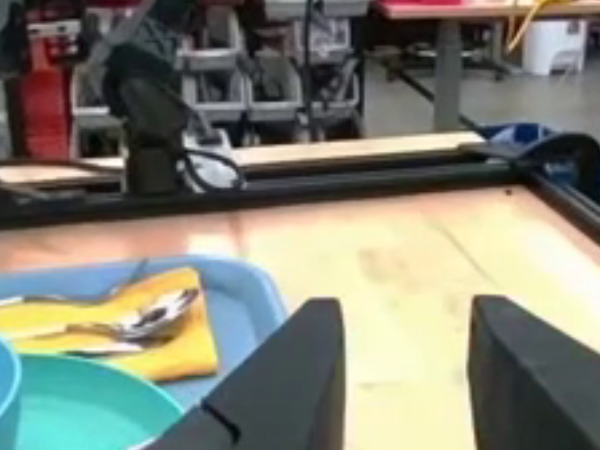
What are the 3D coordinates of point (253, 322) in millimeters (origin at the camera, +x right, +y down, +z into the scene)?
(-33, 69, 618)

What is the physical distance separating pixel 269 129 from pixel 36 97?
0.81m

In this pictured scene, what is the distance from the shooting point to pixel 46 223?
78.1cm

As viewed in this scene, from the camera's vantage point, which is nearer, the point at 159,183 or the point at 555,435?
the point at 555,435

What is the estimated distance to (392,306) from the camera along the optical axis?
63.7 cm

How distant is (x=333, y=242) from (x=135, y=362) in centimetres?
24.6

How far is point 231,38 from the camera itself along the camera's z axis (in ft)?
7.88

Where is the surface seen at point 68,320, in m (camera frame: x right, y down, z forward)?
(-0.155, 0.063, 0.587)

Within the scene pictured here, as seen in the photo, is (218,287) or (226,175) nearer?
(218,287)

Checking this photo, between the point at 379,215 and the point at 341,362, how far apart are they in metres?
0.71

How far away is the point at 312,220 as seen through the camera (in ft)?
2.58

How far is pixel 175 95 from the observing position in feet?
2.56

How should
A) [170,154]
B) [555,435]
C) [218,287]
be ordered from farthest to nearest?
[170,154] → [218,287] → [555,435]

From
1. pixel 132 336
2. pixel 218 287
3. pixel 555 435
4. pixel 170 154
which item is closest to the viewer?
pixel 555 435

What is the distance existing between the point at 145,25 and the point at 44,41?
4.69 inches

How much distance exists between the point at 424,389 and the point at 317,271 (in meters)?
0.18

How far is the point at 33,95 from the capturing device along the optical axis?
8.940 feet

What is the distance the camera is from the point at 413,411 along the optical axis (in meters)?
0.52

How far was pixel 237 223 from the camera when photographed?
783 mm

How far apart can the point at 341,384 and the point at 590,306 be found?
1.911 ft

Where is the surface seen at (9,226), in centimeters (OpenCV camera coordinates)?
(-25.8, 0.0, 77.4)

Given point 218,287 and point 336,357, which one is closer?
point 336,357

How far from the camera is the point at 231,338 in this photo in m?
0.60
